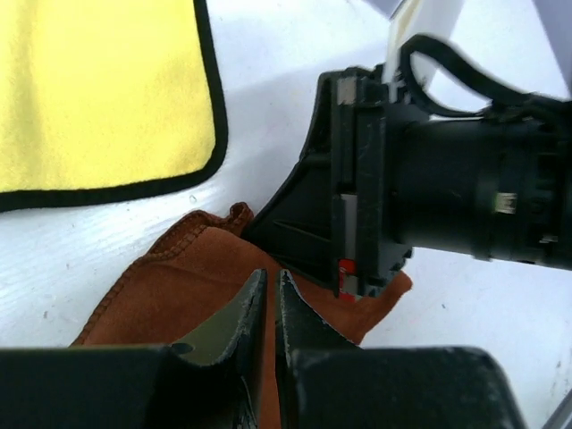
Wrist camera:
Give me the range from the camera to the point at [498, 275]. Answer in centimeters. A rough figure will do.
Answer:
Looks like 33cm.
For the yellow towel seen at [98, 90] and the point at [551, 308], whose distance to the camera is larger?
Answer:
I think the point at [551, 308].
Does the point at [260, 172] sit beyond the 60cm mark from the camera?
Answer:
No
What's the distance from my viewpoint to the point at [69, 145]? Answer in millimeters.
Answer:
That's 195mm.
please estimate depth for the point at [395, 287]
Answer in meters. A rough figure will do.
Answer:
About 0.25m from the camera.
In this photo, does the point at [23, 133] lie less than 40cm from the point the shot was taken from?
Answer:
Yes
